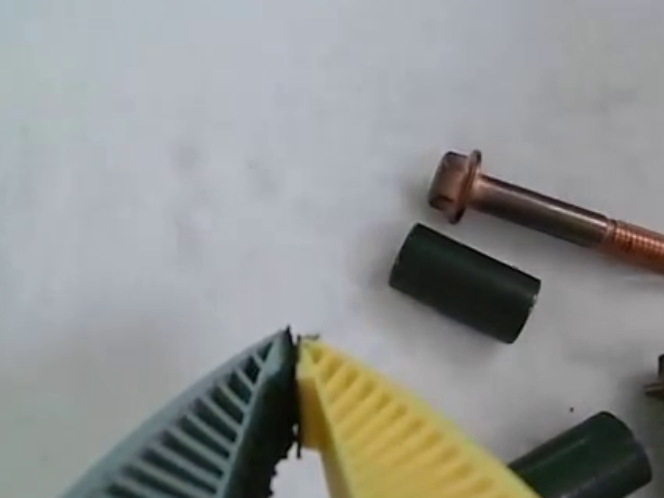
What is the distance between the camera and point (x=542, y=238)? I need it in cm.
18.8 cm.
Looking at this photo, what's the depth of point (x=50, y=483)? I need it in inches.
6.7 in.
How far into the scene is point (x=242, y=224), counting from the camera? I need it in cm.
19.3 cm.
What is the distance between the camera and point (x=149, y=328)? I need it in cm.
18.3 cm.
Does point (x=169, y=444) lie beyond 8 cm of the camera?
Yes.
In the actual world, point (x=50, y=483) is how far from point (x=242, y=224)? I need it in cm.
7.8 cm.
